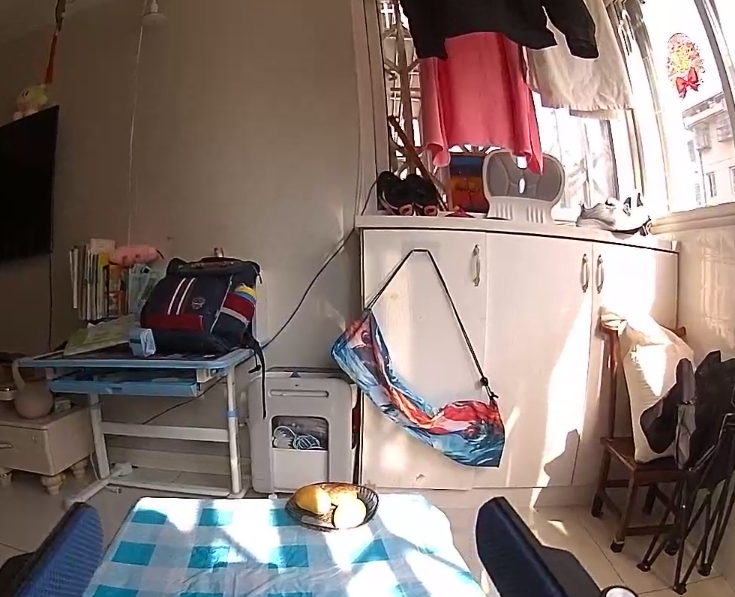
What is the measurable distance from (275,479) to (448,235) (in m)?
1.02

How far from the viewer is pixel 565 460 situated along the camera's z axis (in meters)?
1.50

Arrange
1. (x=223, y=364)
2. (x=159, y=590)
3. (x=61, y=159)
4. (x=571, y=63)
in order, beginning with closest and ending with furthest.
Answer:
(x=159, y=590) < (x=223, y=364) < (x=571, y=63) < (x=61, y=159)

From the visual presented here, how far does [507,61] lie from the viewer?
4.716 feet

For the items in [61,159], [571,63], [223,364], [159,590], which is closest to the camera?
[159,590]

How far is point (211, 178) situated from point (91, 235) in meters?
0.59

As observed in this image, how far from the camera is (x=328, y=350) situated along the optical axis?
1742 millimetres

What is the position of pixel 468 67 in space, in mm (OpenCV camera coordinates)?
(374, -813, 1445)

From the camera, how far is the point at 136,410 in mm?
1704

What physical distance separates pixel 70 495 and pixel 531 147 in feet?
6.75

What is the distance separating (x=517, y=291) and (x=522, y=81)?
0.73 meters

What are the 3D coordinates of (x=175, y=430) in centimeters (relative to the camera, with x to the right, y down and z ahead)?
(-70.1, 47.6, 152.9)

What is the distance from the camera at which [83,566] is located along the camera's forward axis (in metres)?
0.08

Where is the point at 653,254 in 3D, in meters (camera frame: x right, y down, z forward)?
(1.054, -0.204, 1.457)

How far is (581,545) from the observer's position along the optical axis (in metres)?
1.21

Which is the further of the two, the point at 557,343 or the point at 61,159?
the point at 61,159

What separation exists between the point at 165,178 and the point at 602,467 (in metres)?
2.00

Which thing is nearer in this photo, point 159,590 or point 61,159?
point 159,590

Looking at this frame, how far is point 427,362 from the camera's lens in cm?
147.8

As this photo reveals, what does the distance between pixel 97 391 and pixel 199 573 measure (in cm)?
101.5

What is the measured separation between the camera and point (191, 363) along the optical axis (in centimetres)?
118.8

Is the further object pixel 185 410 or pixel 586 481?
pixel 185 410

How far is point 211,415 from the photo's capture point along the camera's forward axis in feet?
5.57
